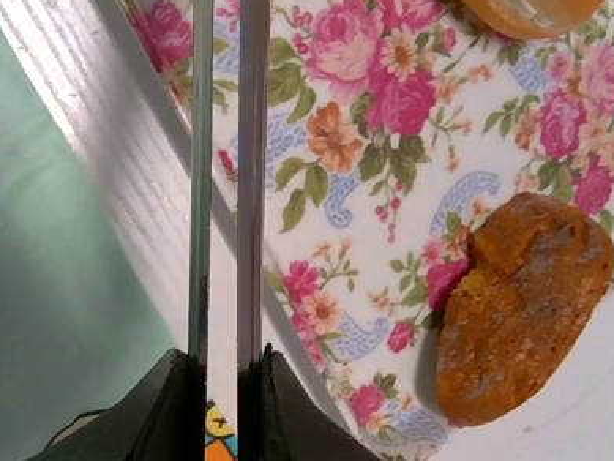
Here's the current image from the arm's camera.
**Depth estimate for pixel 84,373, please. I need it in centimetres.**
I'd estimate 19.4cm.

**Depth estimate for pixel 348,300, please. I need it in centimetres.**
I'd estimate 24.1cm.

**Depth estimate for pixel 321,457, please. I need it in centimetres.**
I'd estimate 8.2cm.

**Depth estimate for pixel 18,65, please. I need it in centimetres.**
I'd estimate 17.2cm.

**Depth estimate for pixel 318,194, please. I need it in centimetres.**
I'd estimate 22.7cm.

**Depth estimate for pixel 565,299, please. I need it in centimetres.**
I'd estimate 24.8cm.

